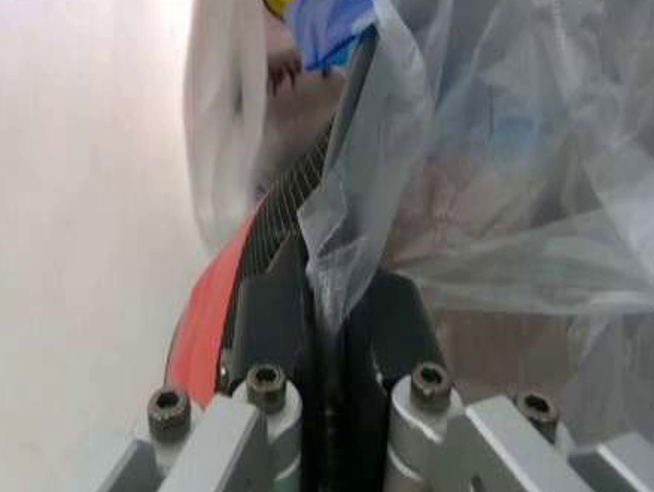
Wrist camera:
From the lens, the surface at (23, 228) is about fourteen inches away.
From the lens, the surface at (96, 322) is about seventeen inches away.
From the lens, the surface at (106, 337) is about seventeen inches away.
From the lens, the surface at (121, 45) is about fourteen inches away.
From the lens, the surface at (87, 5) is about thirteen inches away.
From the lens, the surface at (212, 227) is about sixteen inches away.
The distance from the camera to the surface at (206, 6) is eleven inches.
A string stretched from the surface at (23, 228) to the surface at (106, 337) would measure four inches.
